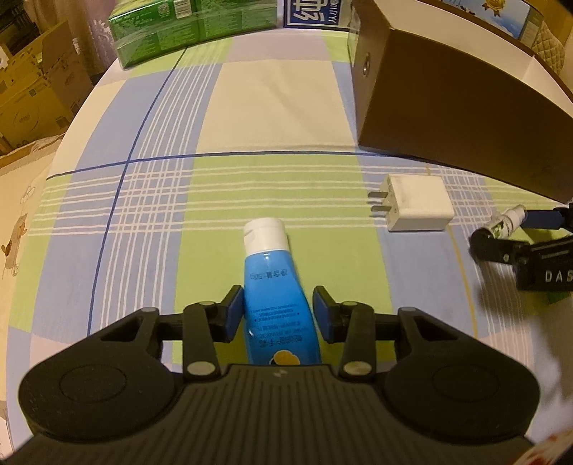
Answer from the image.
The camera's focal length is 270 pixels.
Measured point to point, the tube @ (274,286) and the surface at (437,149) are 19.4 centimetres apart.
In this photo, of the tube @ (274,286) and the surface at (157,165), the one closer to the camera is the tube @ (274,286).
Of the bench @ (279,100) and the surface at (199,195), the one with the larger depth is the bench @ (279,100).
Going straight from the surface at (199,195) to the bench @ (279,100) covers 13.8 centimetres.
Between the surface at (192,300) and the surface at (264,305), the lens is nearest to the surface at (264,305).
As far as I can tell, the surface at (197,224) is 19.5 centimetres from the camera.
